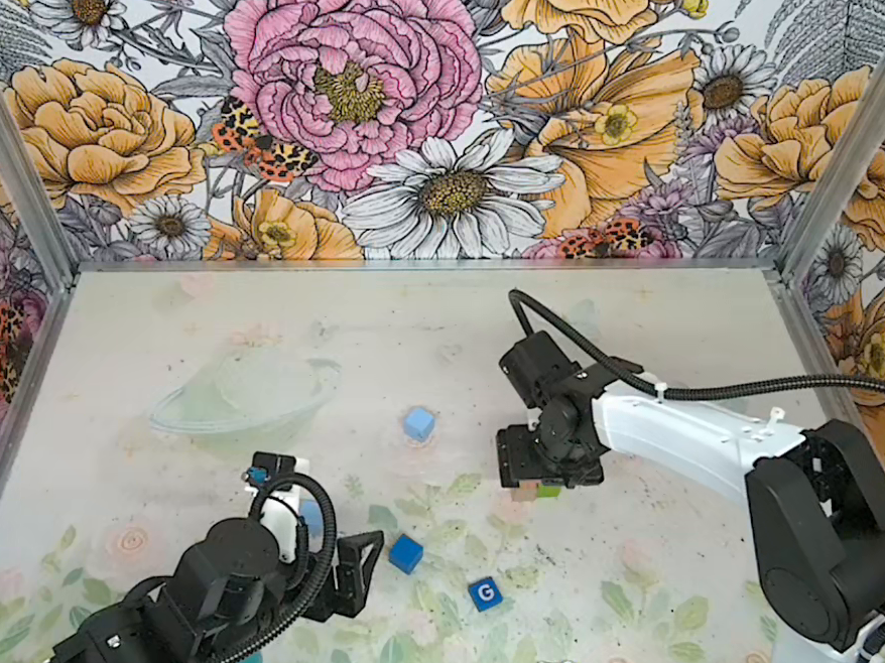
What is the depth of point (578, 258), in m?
1.29
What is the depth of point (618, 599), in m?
0.89
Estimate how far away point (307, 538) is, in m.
0.60
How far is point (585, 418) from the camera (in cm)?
69.3
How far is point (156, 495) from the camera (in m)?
0.98
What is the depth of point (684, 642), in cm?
86.2
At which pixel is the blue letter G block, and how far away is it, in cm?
(485, 593), 88.0 cm
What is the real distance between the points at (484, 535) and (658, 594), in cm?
21.3
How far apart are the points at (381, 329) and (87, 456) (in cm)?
44.5
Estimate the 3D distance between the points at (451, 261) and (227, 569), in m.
0.82
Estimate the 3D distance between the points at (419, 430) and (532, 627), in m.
0.28
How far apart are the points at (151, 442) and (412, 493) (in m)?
0.36
